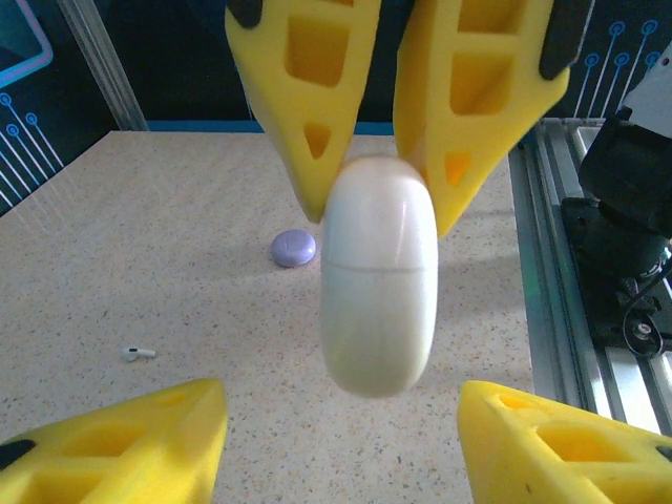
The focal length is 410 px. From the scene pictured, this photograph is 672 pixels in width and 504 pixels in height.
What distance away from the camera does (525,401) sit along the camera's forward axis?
7.7 centimetres

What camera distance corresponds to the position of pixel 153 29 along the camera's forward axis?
0.679m

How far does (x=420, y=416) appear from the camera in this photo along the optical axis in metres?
0.315

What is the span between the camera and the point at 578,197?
0.477 meters

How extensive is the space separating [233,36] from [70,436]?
0.070m

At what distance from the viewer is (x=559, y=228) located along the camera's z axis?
453 mm

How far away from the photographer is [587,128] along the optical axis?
1.934 feet

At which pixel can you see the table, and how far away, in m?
(209, 303), 0.423 m

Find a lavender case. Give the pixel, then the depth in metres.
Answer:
[294, 248], 0.444 metres

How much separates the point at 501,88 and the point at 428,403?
0.292 m

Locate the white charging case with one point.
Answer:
[379, 303]

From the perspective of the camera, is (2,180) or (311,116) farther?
(2,180)

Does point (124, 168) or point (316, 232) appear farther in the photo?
point (124, 168)

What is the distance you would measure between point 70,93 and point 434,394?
0.746 m

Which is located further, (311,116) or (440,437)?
(440,437)

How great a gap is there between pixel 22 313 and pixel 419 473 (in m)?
0.440

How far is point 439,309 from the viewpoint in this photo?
1.272ft

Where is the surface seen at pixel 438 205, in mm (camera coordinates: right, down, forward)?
(19, -9, 76)

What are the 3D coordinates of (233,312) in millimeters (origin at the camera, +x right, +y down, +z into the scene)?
(-103, 61, 412)

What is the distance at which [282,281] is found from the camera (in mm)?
435
